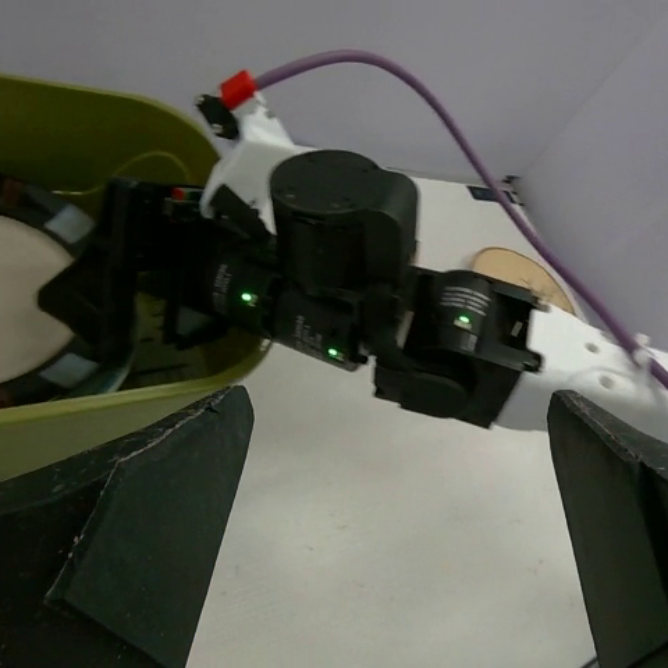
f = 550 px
Q1. The plastic bin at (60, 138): left or right of the hand? Answer in JSON.
A1. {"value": "left"}

Q2. Teleop check — nudging the hand 200 mm forward, would it still be short of the plastic bin? Answer in JSON.
A2. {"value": true}

